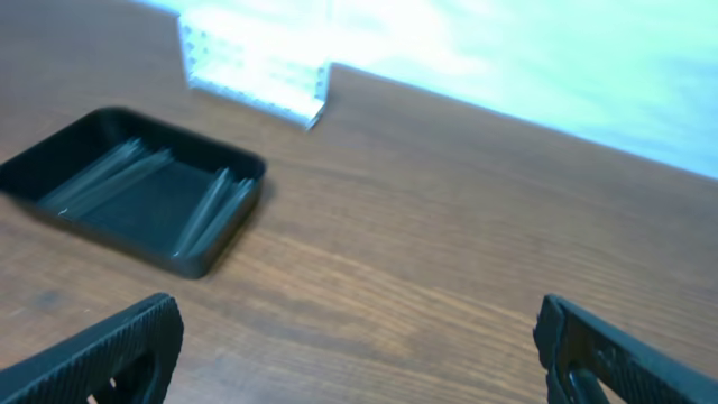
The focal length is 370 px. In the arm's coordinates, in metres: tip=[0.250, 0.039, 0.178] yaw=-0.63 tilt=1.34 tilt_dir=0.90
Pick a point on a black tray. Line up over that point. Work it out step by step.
Black tray: pixel (138, 222)
Spot straight below the gripper: below the image
Gap right in the image ≈ -0.172 m
Gap up in the image ≈ 0.177 m
Image right, in the arm's axes = (cos(yaw), sin(yaw)) = (cos(-0.63), sin(-0.63)) = (0.808, -0.589)
Image up, in the arm's axes = (-sin(yaw), cos(yaw)) = (0.589, 0.808)
Move = gap right * image right + gap up * image up = -0.172 * (0.808, -0.589) + 0.177 * (0.589, 0.808) = (-0.035, 0.244) m
Goal = tip + move = (0.250, 0.039) + (-0.035, 0.244) = (0.215, 0.283) m
Length of the move = sqrt((-0.035)^2 + 0.244^2) = 0.246 m
Lined up before moving (within 0.02 m)? 0.246 >= 0.02, so no
